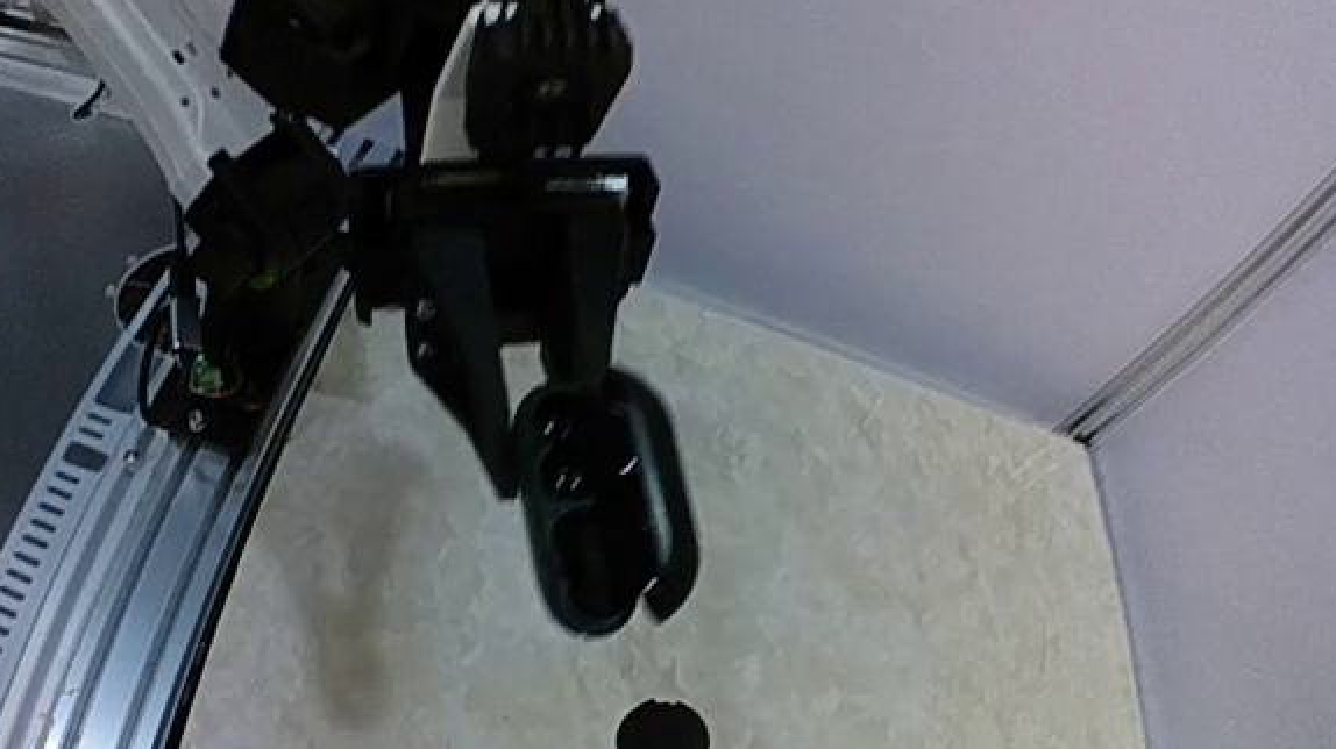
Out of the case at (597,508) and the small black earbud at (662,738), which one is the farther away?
the case
